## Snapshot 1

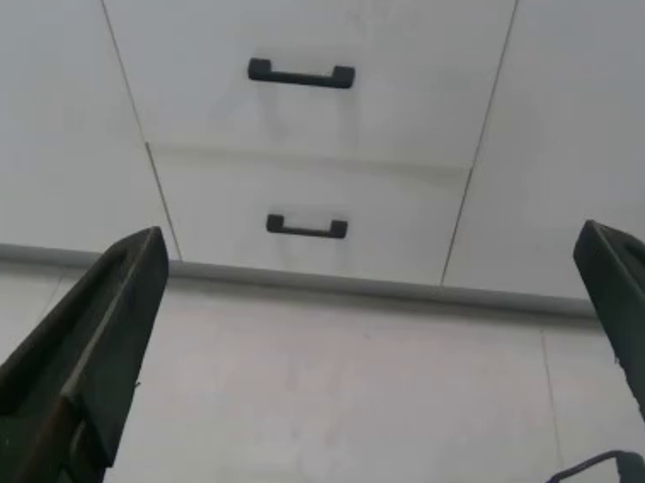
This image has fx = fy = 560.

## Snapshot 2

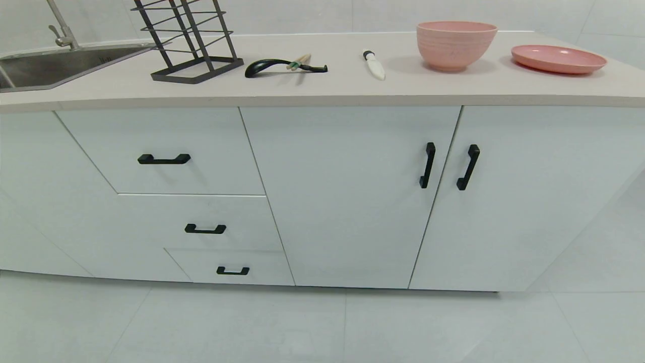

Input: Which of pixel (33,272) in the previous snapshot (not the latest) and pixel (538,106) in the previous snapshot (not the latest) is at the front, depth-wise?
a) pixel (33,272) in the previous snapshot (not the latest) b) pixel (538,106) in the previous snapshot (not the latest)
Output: b
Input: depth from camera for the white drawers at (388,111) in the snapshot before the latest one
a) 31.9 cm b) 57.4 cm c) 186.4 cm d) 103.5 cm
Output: b
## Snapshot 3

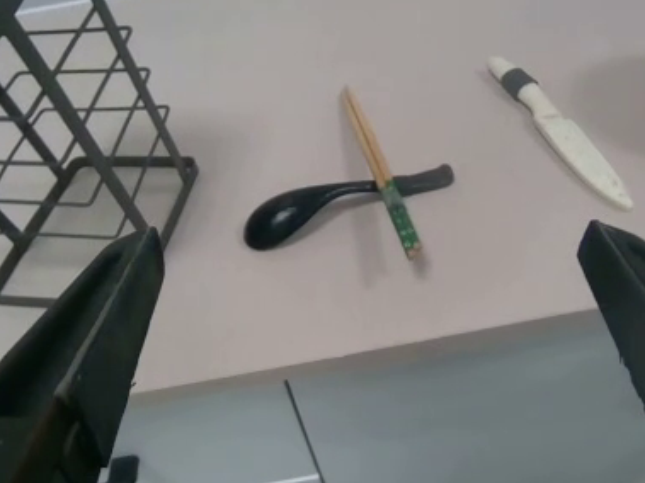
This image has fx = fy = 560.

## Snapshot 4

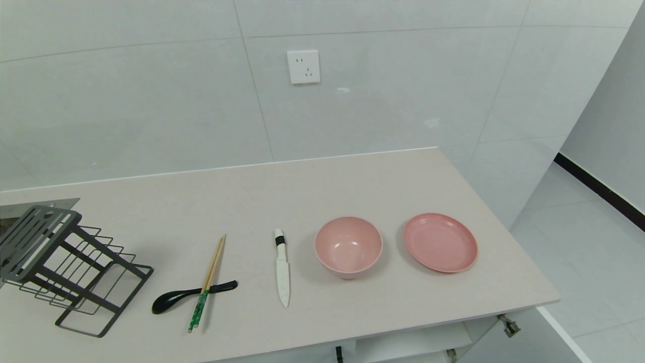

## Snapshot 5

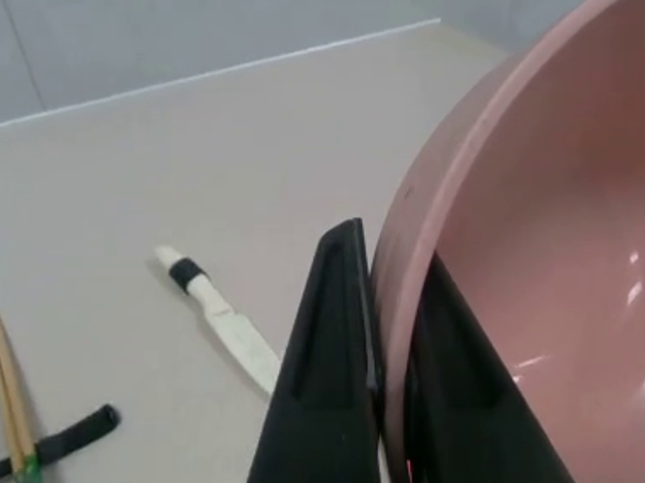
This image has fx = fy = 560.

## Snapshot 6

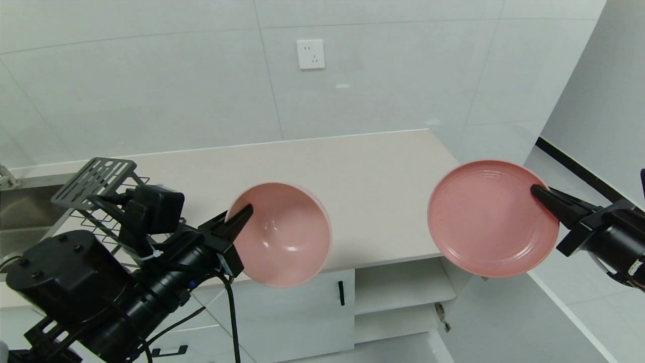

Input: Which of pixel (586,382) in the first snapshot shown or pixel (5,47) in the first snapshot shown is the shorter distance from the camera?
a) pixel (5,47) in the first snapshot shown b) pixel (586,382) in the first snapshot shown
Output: a
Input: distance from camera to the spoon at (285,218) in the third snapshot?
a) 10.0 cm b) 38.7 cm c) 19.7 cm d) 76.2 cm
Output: b
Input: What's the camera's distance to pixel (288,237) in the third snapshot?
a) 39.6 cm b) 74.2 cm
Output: a
